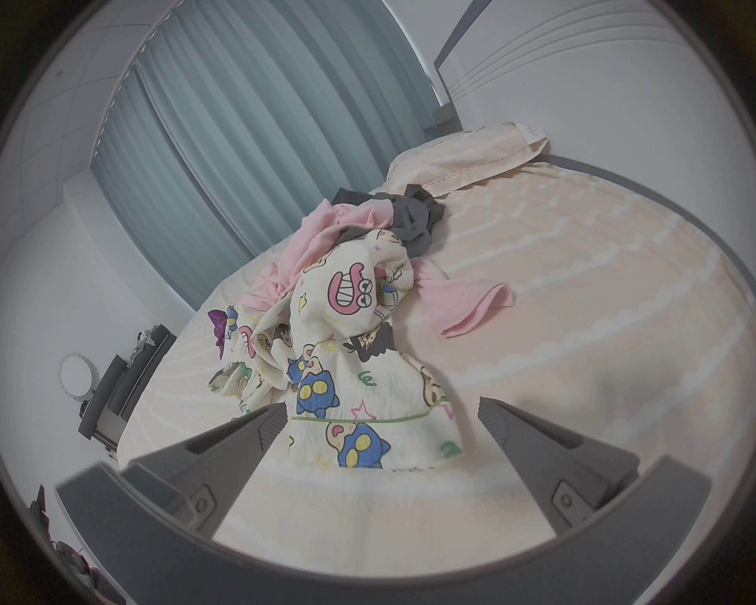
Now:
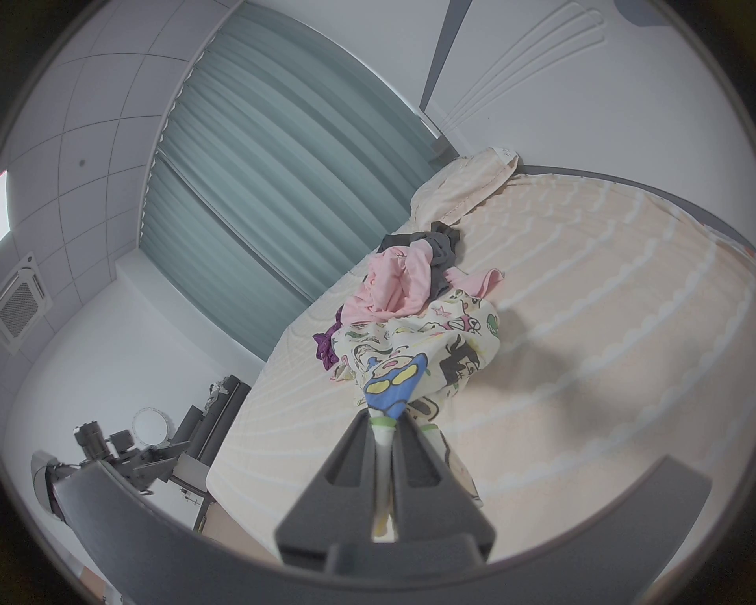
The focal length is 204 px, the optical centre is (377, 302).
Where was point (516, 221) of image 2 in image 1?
[536, 216]
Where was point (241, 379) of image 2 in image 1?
[170, 330]
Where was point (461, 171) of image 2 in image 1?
[465, 136]
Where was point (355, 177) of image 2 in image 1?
[335, 124]
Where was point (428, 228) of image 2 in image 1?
[401, 191]
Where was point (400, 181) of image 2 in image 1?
[385, 141]
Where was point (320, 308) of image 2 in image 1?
[255, 268]
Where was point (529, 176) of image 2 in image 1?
[556, 168]
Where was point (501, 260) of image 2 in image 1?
[507, 266]
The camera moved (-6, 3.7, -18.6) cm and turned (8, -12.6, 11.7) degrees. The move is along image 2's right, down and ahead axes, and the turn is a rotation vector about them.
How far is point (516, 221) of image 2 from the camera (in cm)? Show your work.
In image 1: (536, 216)
Lens distortion: too large to triangulate
Estimated depth ~ 39.5 cm
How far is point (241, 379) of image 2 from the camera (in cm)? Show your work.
In image 1: (170, 330)
Lens distortion: too large to triangulate
Estimated depth ~ 239.8 cm
